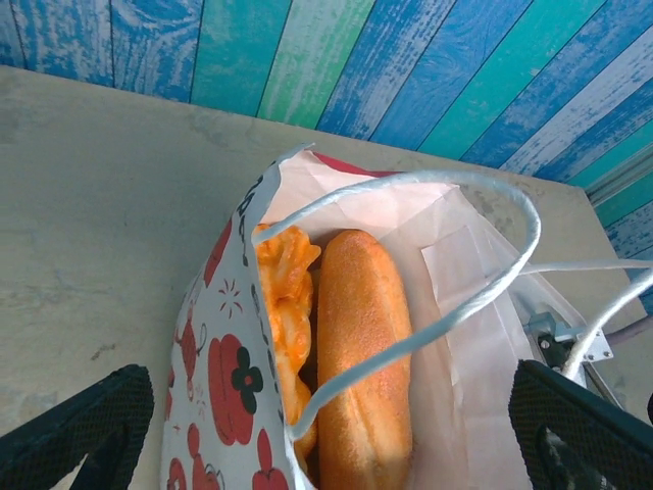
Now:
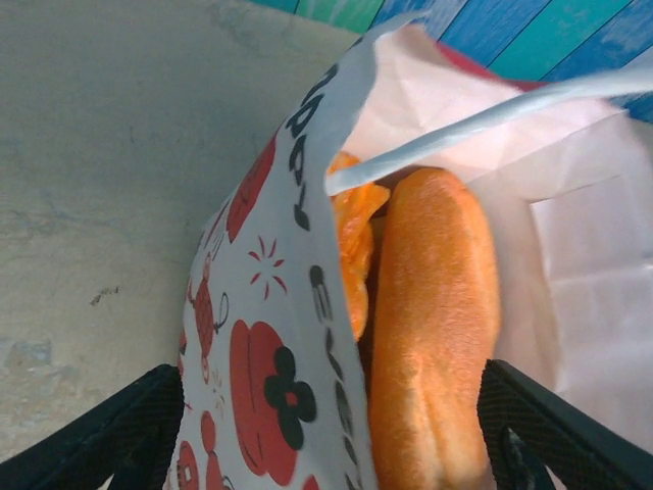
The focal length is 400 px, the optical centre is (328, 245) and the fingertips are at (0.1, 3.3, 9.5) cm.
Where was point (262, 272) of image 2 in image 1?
[227, 301]
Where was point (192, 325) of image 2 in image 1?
[179, 360]
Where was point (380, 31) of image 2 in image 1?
[283, 157]
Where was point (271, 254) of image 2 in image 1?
[232, 288]
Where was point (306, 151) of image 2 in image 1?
[245, 224]
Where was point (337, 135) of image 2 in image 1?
[258, 215]
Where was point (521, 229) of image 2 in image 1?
[419, 268]
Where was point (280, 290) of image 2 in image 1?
[238, 310]
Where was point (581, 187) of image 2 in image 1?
[447, 235]
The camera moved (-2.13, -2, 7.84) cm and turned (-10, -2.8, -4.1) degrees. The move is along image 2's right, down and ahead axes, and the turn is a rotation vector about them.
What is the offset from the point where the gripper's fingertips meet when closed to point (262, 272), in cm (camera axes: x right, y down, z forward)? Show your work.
Same point in image 1: (227, 301)
Lens distortion: small
Without the rotation = (227, 301) rotated by (10, 2.8, 4.1) degrees = (247, 224)
Shift in y = 224 - 272 = -48 px
Pixels from centre = 224 - 245 = -21 px
Depth = (focal length * move down - pixels from centre * move ahead) / shift = (400 * (-2) - (-21) * 7.84) / (-48) = (-800 - (-164.64)) / (-48) = -635.36 / (-48) = 13.2 cm
Right of the camera = (x - centre x) * depth / focal length = (262 - 328) * 13.2 / 400 = -2.2 cm
Down from the camera = (y - centre y) * depth / focal length = (272 - 245) * 13.2 / 400 = 0.9 cm
From the fingertips = (right, down, depth) - fingertips = (-2.2, 0.9, 13.2) - (0.1, 3.3, 9.5) = (-2.3, -2.4, 3.7) cm
Between the fingers? no
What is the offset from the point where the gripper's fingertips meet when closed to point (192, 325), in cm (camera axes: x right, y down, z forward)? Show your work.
Same point in image 1: (179, 360)
Lens distortion: small
Without the rotation = (179, 360) rotated by (10, 2.8, 4.1) degrees = (200, 276)
Shift in y = 276 - 325 = -49 px
Pixels from centre = 276 - 245 = 31 px
Depth = (focal length * move down - pixels from centre * move ahead) / shift = (400 * (-2) - 31 * 7.84) / (-49) = (-800 - 243.04) / (-49) = -1043.04 / (-49) = 21.3 cm
Right of the camera = (x - centre x) * depth / focal length = (192 - 328) * 21.3 / 400 = -7.2 cm
Down from the camera = (y - centre y) * depth / focal length = (325 - 245) * 21.3 / 400 = 4.3 cm
From the fingertips = (right, down, depth) - fingertips = (-7.2, 4.3, 21.3) - (0.1, 3.3, 9.5) = (-7.3, 1.0, 11.8) cm
Between the fingers? no
